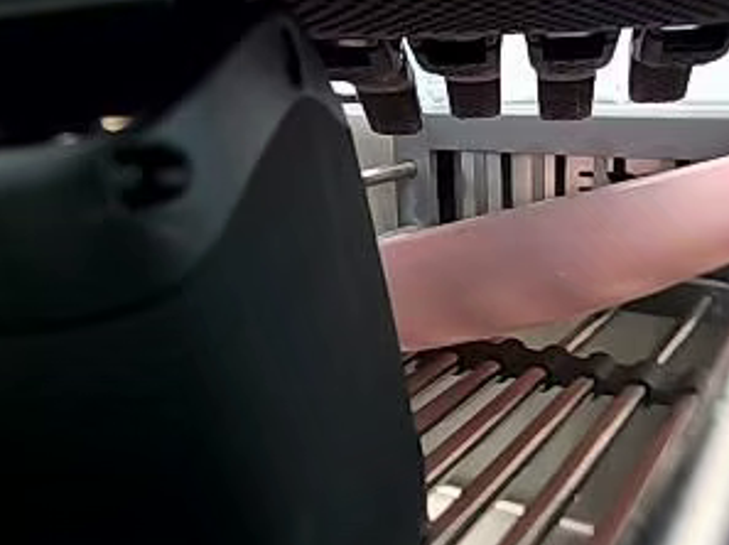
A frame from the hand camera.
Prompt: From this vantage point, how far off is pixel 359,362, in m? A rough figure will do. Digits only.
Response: 0.07

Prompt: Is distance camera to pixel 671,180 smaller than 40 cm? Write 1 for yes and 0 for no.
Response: 1

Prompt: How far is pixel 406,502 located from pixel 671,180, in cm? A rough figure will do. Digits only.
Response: 21

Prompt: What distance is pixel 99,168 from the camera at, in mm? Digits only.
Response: 47

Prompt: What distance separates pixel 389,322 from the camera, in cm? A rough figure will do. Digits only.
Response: 7

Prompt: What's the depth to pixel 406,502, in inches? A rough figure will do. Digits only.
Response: 3

